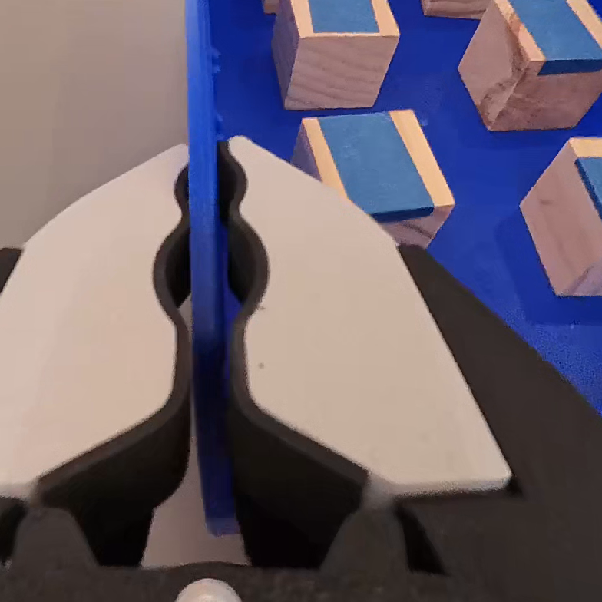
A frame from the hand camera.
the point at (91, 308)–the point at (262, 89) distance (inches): 7.5
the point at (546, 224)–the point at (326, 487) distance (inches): 7.1
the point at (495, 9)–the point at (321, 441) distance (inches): 8.8
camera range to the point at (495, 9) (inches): 9.3
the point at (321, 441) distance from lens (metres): 0.072
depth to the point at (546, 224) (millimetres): 226
